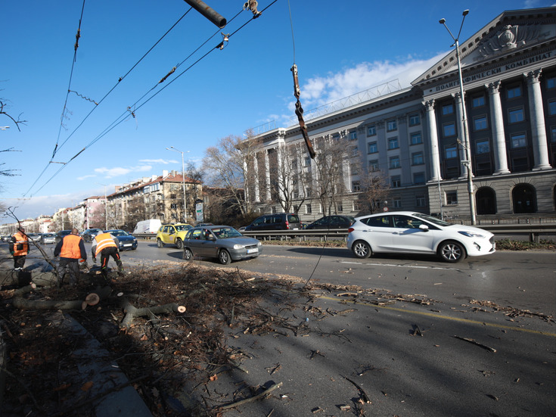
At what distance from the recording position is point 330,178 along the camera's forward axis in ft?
125

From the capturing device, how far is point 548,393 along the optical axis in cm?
326

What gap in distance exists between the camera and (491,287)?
7257 millimetres

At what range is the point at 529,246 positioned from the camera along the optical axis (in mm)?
13159

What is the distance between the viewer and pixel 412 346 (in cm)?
432

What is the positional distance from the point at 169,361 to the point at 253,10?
526 centimetres

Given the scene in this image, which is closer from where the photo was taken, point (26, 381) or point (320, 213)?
point (26, 381)

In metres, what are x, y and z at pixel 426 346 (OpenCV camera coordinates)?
(1.81, 1.70, 4.34)

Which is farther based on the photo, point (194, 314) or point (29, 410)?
point (194, 314)

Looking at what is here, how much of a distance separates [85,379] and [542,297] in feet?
23.9

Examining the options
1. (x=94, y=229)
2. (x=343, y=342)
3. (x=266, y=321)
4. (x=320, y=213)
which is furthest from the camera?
(x=320, y=213)

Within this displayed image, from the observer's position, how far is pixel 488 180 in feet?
133

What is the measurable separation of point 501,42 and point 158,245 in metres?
41.4

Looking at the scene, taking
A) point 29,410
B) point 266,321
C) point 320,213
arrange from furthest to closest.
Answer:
1. point 320,213
2. point 266,321
3. point 29,410

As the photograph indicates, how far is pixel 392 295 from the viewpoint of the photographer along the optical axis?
6738 mm

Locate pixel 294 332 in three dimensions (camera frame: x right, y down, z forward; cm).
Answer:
(23, 178, 486)

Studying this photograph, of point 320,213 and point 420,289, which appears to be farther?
point 320,213

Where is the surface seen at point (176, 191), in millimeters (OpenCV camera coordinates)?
(-22039, -3608, 70642)

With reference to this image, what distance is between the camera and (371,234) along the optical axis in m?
11.9

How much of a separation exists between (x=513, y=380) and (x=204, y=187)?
167 ft

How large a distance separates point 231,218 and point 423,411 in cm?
4939

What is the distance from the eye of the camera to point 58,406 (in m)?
2.82

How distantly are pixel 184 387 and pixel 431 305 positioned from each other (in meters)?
4.48
